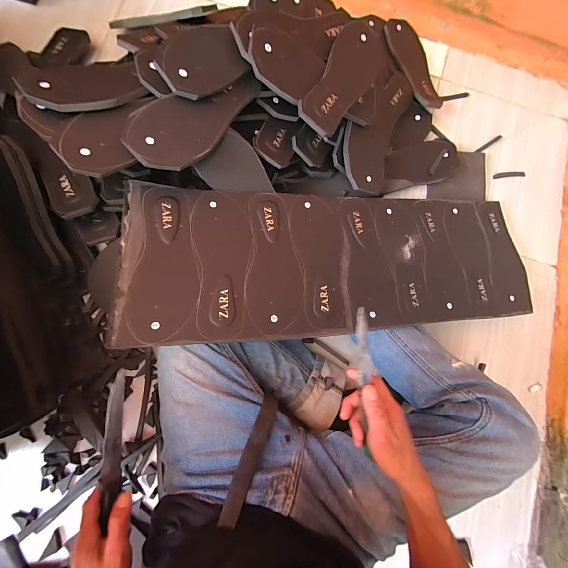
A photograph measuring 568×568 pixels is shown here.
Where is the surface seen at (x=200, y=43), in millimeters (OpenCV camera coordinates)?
(-131, -379, 399)

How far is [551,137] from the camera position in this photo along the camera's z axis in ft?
2.162

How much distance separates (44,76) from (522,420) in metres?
0.854

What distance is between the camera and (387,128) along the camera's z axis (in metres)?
0.560

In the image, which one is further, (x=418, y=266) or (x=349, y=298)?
(x=418, y=266)

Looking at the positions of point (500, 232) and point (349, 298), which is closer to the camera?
point (349, 298)

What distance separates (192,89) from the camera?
396 mm

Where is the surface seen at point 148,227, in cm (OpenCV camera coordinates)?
(-21.3, -8.8, 39.8)

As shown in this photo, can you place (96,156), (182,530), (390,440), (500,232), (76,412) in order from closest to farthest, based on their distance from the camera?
(390,440) → (182,530) → (96,156) → (76,412) → (500,232)

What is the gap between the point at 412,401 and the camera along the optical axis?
433 millimetres

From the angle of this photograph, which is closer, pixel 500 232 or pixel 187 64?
pixel 187 64

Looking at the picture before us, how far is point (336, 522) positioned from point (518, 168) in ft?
2.823

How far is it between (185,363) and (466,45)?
3.274ft

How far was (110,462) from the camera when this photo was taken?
1.122ft

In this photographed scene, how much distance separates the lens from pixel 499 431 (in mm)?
352

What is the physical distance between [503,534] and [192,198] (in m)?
0.894

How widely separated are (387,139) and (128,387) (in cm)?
75.1

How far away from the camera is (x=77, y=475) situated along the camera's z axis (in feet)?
1.560

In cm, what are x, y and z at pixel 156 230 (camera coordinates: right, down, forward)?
(-20.0, -8.5, 40.0)

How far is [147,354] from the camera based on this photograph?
486mm

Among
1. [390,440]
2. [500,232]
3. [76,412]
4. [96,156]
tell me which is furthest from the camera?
[500,232]

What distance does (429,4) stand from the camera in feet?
2.036
